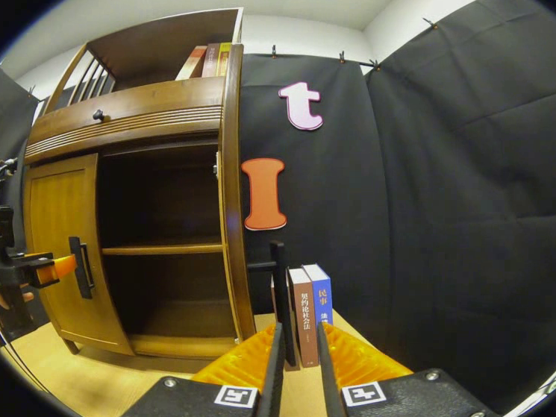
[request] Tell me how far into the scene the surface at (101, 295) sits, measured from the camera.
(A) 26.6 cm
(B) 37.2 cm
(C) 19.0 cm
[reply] (B)
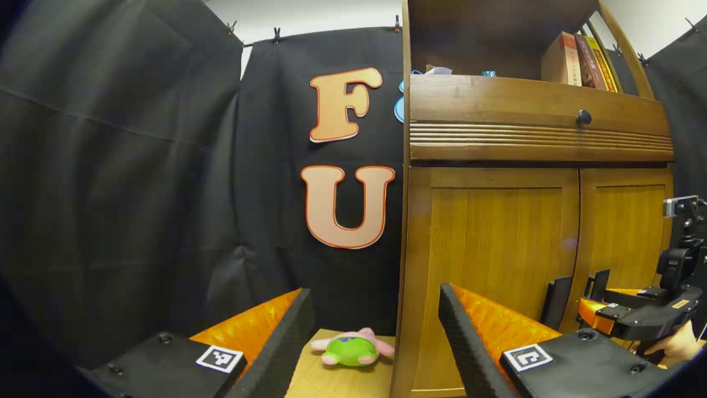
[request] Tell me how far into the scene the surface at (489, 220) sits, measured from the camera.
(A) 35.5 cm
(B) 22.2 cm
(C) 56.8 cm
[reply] (A)
